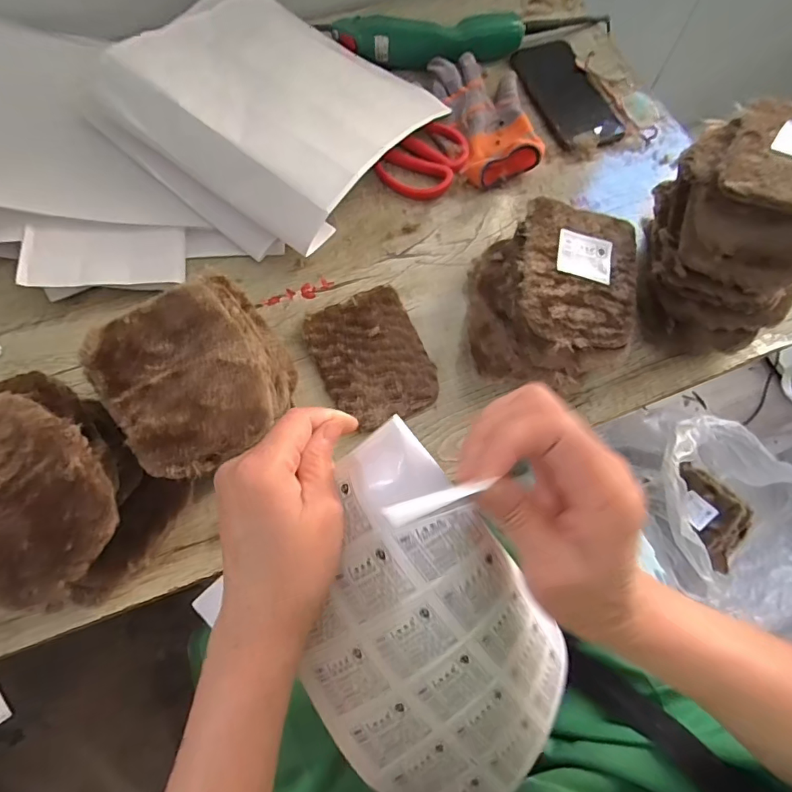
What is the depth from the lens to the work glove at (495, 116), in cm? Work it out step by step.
Edges: (463, 54), (510, 178)
Physical size parallel to the image plane ≈ 14.6 cm
Apparent size = √((510 − 463)² + (178 − 54)²) = 133 px
Focal length ≈ 470 px
Depth = focal length × physical size ÷ apparent size = 470 × 14.6 ÷ 133 = 51.6 cm
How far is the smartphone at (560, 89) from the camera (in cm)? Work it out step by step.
Edges: (530, 46), (598, 146)
Physical size parallel to the image plane ≈ 14.0 cm
Apparent size = √((598 − 530)² + (146 − 46)²) = 121 px
Depth = focal length × physical size ÷ apparent size = 470 × 14.0 ÷ 121 = 54.4 cm
